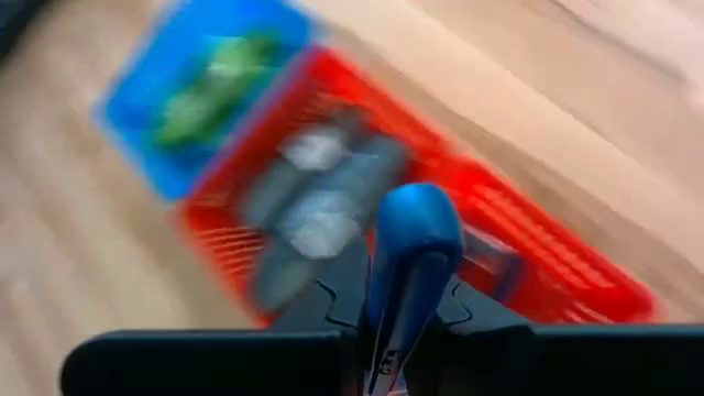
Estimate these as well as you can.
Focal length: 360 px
Give the depth of the thin blue razor at (413,248) relative to the camera. I need it in centimetres. Answer in JSON.

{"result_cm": 4.3}

Farther one, the surface at (140,304) or the surface at (328,81)? Answer in JSON.

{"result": "surface at (140,304)"}

What is the distance between the camera and the surface at (473,266)? I need it in centimetres. Answer in JSON.

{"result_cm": 22.9}

What's the additional depth of the surface at (156,210) compared with the surface at (537,187)? I need it in centimetres. Answer in JSON.

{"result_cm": 9.0}

What is the depth value of the surface at (363,176)? I need it in centimetres. Answer in JSON.

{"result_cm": 20.5}

